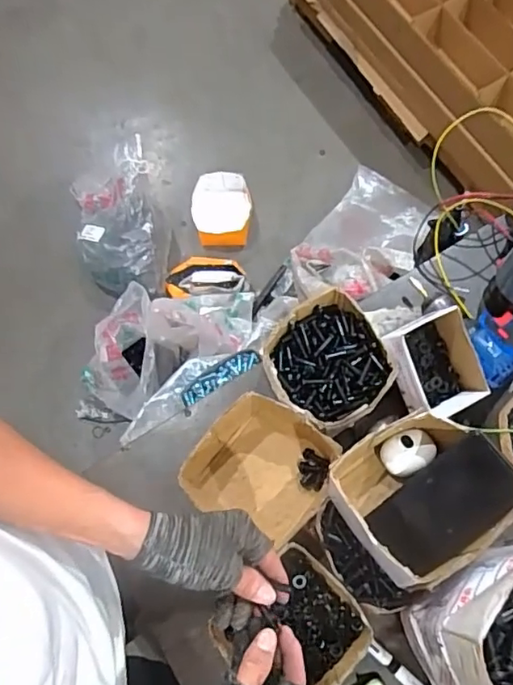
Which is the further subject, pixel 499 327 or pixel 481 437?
pixel 499 327

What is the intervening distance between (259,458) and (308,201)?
111.4 centimetres

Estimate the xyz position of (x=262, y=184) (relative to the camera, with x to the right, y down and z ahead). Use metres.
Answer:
(0.030, -0.451, 1.680)

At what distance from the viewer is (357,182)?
1.34 meters

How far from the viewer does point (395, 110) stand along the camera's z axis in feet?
5.21

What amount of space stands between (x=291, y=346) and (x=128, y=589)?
1.161 ft

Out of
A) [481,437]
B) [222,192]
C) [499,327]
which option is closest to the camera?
[481,437]

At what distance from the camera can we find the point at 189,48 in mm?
1666

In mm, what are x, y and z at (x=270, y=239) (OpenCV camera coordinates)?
(51, -290, 1657)

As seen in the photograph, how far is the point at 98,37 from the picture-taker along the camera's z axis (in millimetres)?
1700

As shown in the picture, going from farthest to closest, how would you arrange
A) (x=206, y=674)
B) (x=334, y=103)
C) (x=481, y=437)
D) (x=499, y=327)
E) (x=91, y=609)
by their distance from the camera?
(x=334, y=103) → (x=499, y=327) → (x=206, y=674) → (x=481, y=437) → (x=91, y=609)

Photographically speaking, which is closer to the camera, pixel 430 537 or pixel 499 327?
pixel 430 537

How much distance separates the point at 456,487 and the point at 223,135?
1.42 metres

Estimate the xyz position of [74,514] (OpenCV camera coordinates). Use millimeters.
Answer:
(-143, 140, 437)

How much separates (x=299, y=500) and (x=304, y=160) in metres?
1.23

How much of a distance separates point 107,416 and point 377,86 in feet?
3.83

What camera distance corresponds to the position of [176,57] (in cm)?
167.6

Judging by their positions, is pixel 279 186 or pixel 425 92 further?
pixel 279 186

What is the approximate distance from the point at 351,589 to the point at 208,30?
1.57 meters

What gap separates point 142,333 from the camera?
1.38 metres

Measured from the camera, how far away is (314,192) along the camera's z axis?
5.393ft

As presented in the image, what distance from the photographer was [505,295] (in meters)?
0.69

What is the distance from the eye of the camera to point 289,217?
1655 mm
